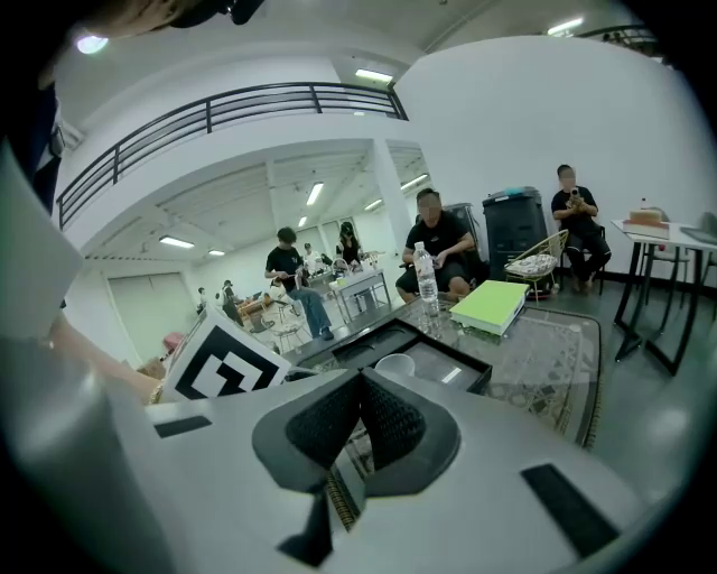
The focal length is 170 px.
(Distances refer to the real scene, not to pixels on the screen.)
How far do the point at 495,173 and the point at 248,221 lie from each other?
5.261 meters

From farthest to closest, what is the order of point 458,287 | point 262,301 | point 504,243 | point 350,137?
1. point 262,301
2. point 350,137
3. point 504,243
4. point 458,287

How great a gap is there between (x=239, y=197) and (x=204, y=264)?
11.333ft

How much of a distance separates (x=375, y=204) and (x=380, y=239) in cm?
117.1

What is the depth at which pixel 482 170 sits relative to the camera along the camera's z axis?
1.730 meters

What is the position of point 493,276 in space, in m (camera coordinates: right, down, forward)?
(1.472, -0.109, 1.581)

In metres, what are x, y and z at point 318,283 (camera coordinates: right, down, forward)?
(-1.017, -0.078, 4.134)

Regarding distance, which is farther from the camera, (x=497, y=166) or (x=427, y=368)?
(x=497, y=166)

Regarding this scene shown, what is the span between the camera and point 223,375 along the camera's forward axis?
8.3 cm

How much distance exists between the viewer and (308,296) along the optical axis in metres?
1.986

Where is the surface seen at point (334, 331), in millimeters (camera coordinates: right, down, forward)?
(-323, 577, 2114)

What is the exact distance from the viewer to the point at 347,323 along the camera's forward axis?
224.8cm

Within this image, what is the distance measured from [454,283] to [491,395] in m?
1.035

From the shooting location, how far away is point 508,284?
1.525 ft

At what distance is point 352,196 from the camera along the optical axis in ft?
15.333

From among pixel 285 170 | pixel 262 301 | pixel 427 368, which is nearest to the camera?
pixel 427 368

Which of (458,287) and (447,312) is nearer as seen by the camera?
(447,312)

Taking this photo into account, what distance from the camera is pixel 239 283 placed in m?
4.911

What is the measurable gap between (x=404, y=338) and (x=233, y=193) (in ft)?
11.689

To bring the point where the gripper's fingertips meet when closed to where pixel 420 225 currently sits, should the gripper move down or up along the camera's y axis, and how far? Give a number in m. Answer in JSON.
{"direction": "up", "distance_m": 0.587}

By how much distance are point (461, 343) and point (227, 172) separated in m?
2.925

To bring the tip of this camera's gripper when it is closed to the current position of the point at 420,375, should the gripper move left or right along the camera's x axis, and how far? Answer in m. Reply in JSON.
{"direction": "right", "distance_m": 0.134}

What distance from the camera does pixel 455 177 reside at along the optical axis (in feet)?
6.960

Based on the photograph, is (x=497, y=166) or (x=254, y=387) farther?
(x=497, y=166)

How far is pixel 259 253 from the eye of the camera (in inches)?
200.56

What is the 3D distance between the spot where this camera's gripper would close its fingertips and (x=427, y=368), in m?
0.296

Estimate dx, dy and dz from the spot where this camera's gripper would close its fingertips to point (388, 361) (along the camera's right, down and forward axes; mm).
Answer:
(59, 83, 183)
